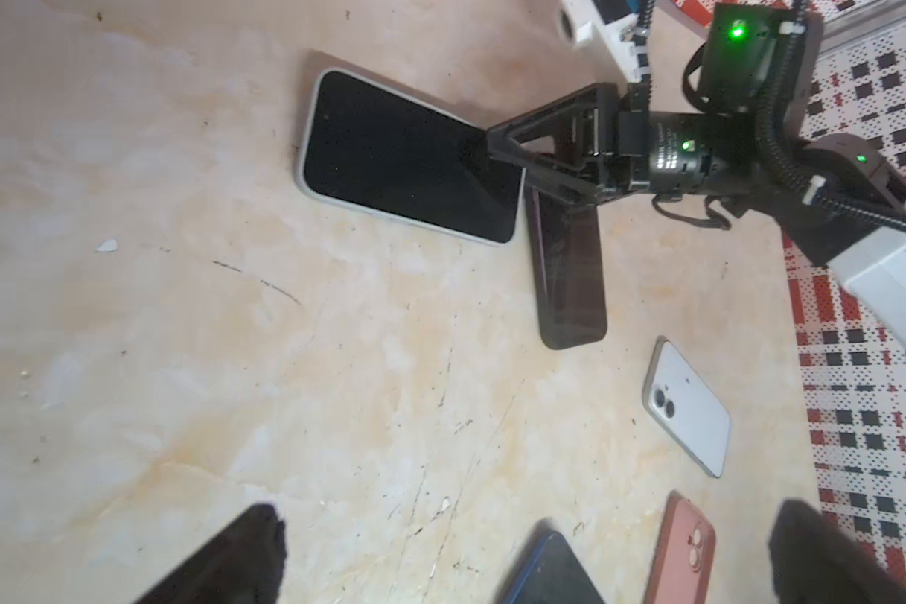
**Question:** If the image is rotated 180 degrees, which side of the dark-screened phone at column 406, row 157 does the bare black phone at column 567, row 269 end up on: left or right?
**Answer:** Left.

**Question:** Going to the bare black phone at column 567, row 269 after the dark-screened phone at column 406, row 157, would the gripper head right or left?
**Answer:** Right.

